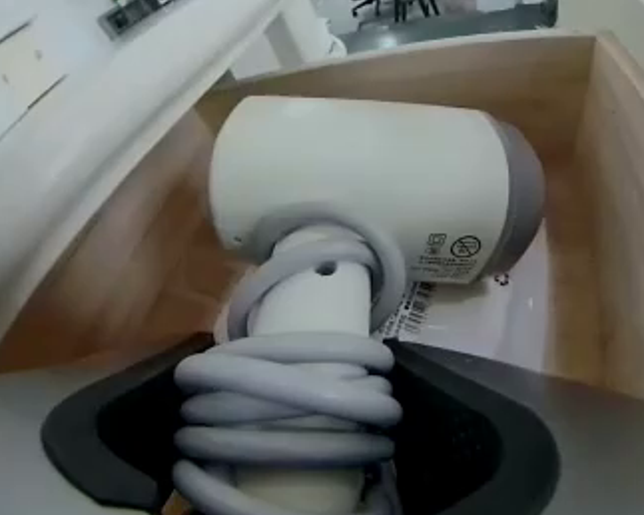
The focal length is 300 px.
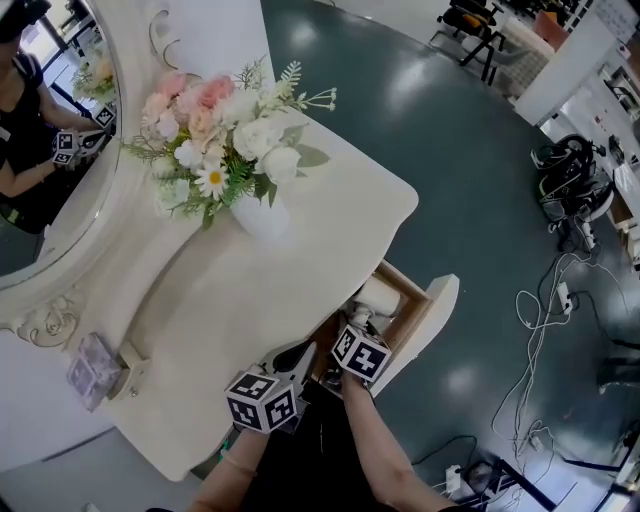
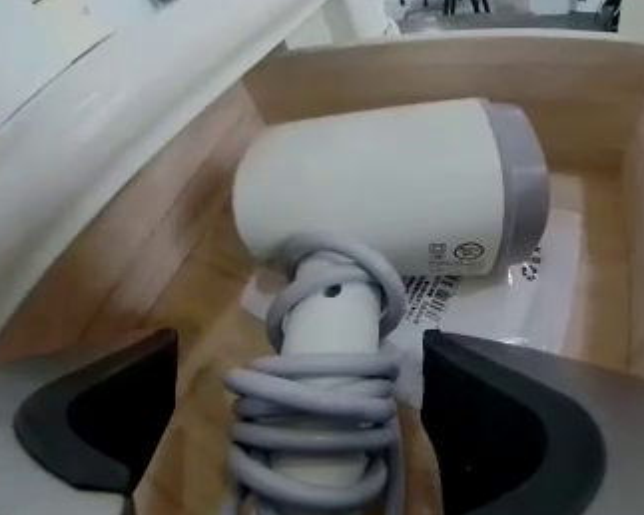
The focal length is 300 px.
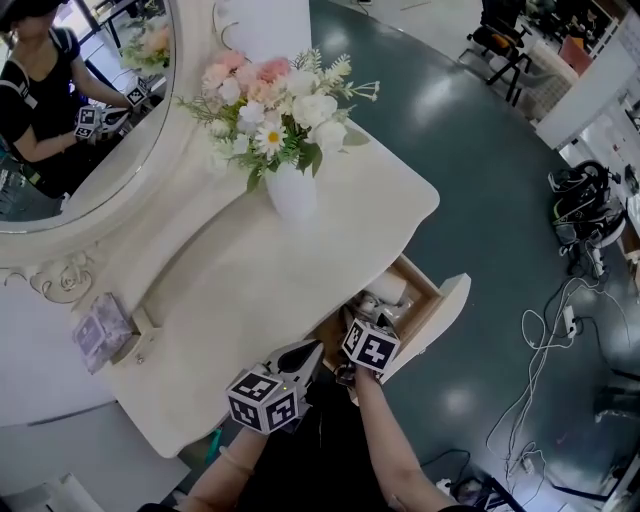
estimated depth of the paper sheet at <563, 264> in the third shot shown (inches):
4.7
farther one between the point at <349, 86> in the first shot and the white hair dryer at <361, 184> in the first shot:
point at <349, 86> in the first shot
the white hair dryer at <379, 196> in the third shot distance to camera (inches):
4.0
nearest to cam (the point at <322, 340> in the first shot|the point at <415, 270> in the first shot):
point at <322, 340> in the first shot
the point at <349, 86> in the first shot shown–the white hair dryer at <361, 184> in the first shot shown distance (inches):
3.3
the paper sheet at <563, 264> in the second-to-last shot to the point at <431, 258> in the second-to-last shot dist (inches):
2.8
